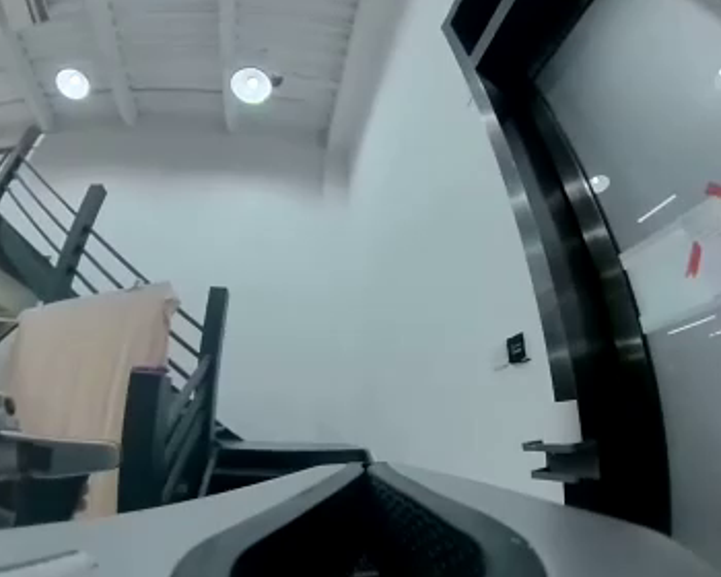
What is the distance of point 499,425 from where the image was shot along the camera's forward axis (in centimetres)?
96.3

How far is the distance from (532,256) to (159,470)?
5.328 feet

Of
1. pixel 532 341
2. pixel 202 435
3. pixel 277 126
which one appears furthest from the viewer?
pixel 277 126

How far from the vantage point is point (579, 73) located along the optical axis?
0.90m

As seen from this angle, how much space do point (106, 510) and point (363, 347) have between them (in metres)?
2.20

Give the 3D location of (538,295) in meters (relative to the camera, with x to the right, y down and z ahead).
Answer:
(0.518, 0.016, 0.828)

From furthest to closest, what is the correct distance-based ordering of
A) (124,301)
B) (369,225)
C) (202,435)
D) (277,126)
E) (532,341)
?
(277,126), (369,225), (202,435), (124,301), (532,341)

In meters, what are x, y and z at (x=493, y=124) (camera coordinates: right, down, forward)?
(0.520, -0.654, 1.103)

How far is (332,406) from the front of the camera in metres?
3.44

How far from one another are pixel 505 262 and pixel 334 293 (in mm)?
3063

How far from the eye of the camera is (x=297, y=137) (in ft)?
16.76

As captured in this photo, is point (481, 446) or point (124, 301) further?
point (124, 301)

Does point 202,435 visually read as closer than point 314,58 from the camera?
Yes

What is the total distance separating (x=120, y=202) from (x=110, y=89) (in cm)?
223.0

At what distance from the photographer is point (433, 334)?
1.53 meters

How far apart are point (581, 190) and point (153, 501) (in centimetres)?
198.8

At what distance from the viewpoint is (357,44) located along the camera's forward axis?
11.690 ft

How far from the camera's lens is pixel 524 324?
3.041 ft

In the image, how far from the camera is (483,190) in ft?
4.06

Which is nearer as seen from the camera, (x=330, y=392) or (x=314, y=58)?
(x=330, y=392)

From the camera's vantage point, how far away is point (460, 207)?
4.609ft

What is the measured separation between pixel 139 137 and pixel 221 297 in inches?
162.81

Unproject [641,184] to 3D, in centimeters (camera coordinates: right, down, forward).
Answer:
(81.3, -31.8, 69.9)
